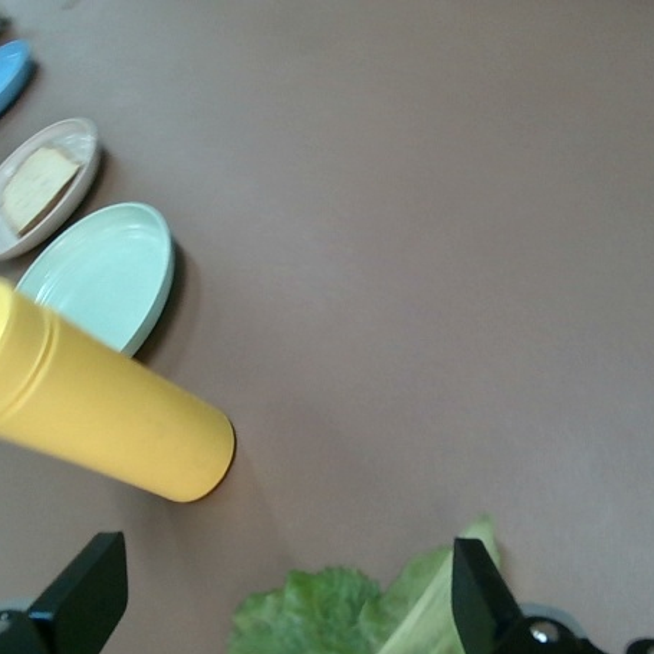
Give the lettuce leaf's location relative to the fingertip point as (x, y, z) in inches; axes follow the camera with x right, y down, z forward. Answer: (0.4, 3.0, 3.9)
